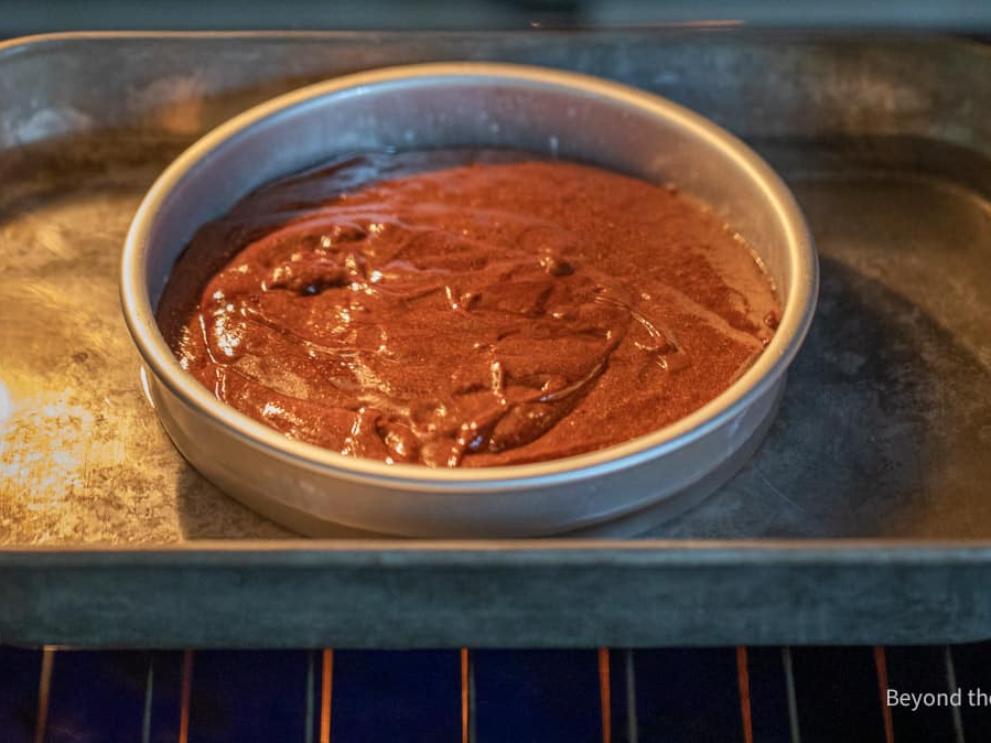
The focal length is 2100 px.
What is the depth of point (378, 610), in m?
0.576
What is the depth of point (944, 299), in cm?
69.1
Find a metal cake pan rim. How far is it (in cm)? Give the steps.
Pixel: (513, 473)
Endpoints: (120, 278), (814, 283)
Apparent size = √((814 − 120)² + (283 − 278)²) = 694 px
Actual size ≈ 20.6 cm
Distance = focal length × actual size ÷ apparent size = 2100 × 20.6 ÷ 694 = 62.3 cm
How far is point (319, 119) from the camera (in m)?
0.702
